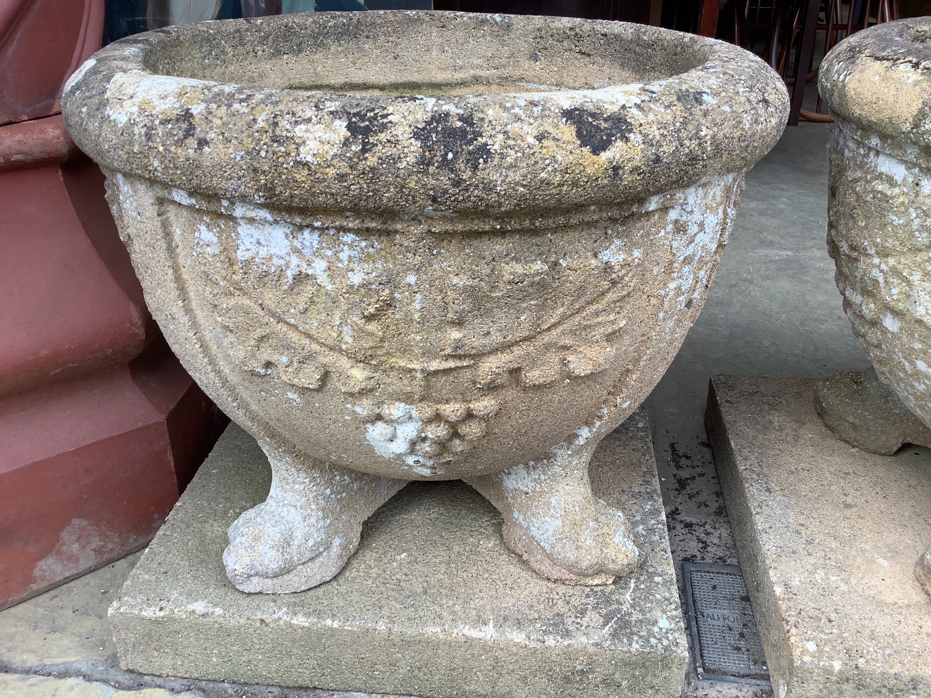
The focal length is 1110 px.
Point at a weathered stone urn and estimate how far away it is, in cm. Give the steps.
Location: (425, 251)
Opposite edges: (129, 246), (716, 257)
Size in the image = sqrt((716 - 129)^2 + (257 - 246)^2) = 587 px
Physical size: about 41.6 cm
Distance from the camera = focal length * physical size / size in the image = 1110 * 41.6 / 587 = 78.7 cm
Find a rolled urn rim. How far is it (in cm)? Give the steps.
Location: (425, 128)
Opposite edges: (62, 112), (783, 123)
Size in the image = sqrt((783 - 62)^2 + (123 - 112)^2) = 721 px
Physical size: about 46.5 cm
Distance from the camera = focal length * physical size / size in the image = 1110 * 46.5 / 721 = 71.6 cm
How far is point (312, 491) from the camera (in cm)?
96.6
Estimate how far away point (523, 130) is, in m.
0.698
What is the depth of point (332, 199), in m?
0.702
